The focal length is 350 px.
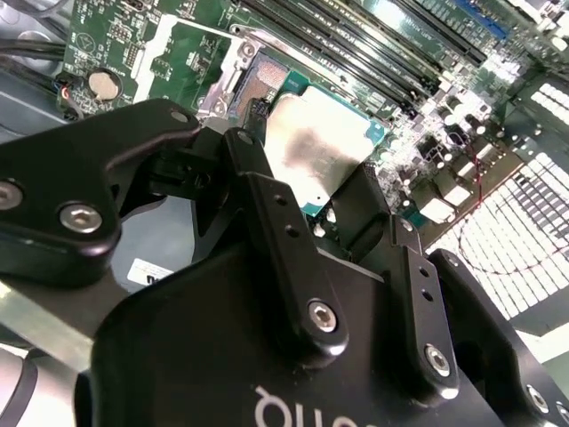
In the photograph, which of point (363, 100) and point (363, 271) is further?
point (363, 100)

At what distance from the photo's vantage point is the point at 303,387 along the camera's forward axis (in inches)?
2.45

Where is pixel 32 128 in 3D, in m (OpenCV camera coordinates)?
(-0.174, -0.058, 0.242)

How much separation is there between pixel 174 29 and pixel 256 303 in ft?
0.72

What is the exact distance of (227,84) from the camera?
24.2 cm

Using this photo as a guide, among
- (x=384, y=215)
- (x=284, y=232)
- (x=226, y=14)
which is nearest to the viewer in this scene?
(x=284, y=232)

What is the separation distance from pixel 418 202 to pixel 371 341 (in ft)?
0.76

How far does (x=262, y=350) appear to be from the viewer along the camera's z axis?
0.212 feet

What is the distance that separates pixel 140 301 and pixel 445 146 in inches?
10.63

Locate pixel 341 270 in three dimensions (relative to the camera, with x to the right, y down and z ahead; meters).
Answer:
(0.016, 0.016, 0.094)

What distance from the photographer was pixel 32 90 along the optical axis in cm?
26.7

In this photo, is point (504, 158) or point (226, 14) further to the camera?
point (504, 158)

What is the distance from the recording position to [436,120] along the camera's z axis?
0.862 feet

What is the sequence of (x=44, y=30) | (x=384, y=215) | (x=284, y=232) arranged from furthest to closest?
(x=44, y=30)
(x=384, y=215)
(x=284, y=232)

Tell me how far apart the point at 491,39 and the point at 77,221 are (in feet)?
0.87

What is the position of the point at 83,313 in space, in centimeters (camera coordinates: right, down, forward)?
(-3.5, 1.8, 6.2)

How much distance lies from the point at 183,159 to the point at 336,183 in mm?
76

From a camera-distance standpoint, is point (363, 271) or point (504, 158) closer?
point (363, 271)

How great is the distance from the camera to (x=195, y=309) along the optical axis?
0.212 feet

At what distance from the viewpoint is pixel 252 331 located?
0.07 metres

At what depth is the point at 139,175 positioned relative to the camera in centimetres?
10.3

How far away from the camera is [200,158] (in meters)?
0.11

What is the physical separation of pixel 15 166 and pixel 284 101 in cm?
9.3
